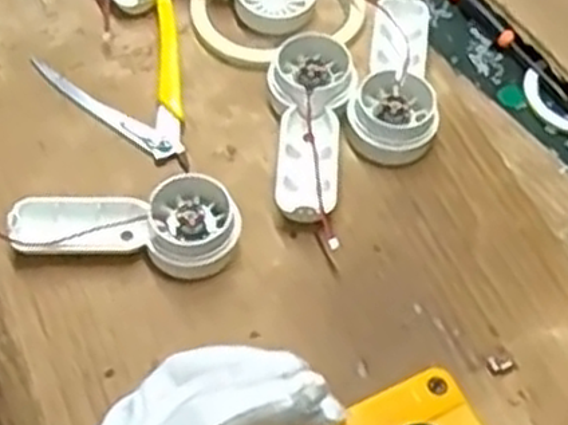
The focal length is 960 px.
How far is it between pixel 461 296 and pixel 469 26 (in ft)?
0.624

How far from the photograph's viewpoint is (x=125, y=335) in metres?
0.455

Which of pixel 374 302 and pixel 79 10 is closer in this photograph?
pixel 374 302

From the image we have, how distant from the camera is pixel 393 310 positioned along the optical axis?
0.470 m

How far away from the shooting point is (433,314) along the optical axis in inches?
18.46

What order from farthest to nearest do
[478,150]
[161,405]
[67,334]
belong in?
1. [478,150]
2. [67,334]
3. [161,405]

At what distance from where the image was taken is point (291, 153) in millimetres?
506

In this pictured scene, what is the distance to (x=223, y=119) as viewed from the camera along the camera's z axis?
53.3 cm

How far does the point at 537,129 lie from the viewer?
1.792 ft

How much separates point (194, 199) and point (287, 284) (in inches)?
2.49

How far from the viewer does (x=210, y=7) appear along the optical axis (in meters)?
0.571

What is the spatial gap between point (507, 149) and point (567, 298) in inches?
3.66

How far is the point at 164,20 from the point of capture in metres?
0.563

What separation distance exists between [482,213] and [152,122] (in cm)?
18.5

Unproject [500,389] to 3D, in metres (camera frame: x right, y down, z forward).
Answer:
(0.100, 0.082, 0.451)

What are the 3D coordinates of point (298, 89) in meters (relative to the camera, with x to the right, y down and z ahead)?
(0.008, -0.067, 0.518)

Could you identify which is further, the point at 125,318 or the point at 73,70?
the point at 73,70

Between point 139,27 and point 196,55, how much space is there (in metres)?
0.040

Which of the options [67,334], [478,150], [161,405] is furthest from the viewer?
[478,150]

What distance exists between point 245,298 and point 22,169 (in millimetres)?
146

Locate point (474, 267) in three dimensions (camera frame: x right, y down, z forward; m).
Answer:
(0.096, 0.027, 0.485)

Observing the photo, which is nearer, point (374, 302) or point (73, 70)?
point (374, 302)

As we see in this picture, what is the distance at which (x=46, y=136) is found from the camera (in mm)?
524
